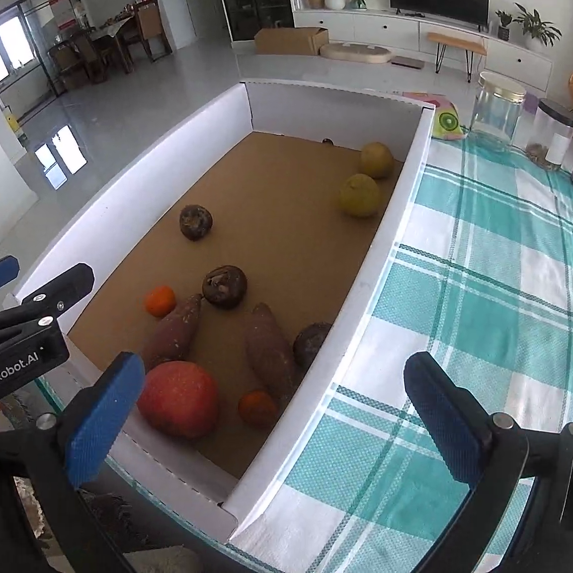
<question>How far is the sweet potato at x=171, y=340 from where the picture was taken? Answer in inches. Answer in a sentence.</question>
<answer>I'd estimate 10 inches.</answer>
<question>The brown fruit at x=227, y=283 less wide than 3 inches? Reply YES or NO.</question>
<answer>YES</answer>
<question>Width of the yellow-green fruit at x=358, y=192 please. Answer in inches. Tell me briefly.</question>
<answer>Around 2 inches, I'd say.</answer>
